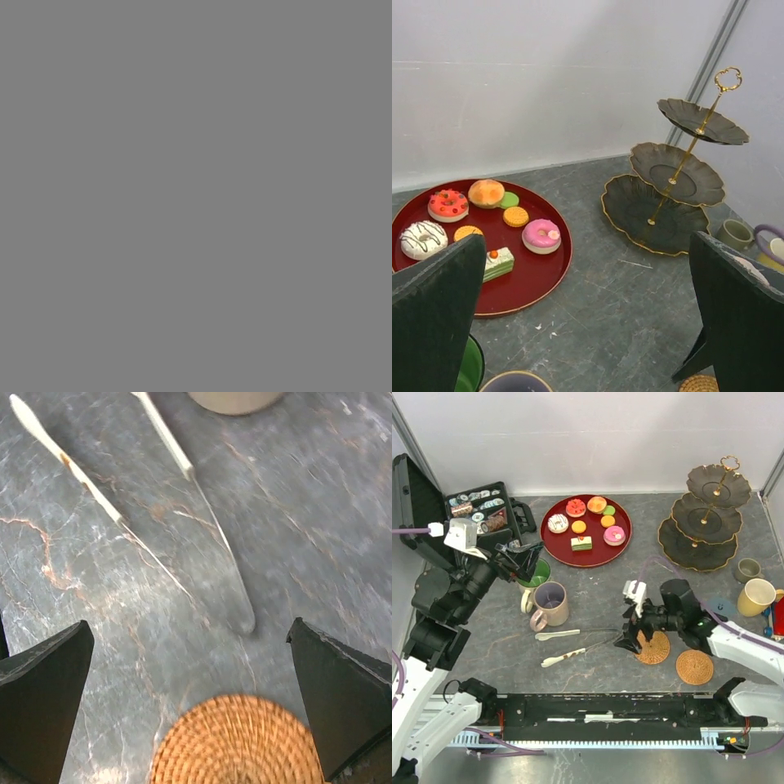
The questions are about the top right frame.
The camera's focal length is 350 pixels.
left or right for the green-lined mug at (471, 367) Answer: left
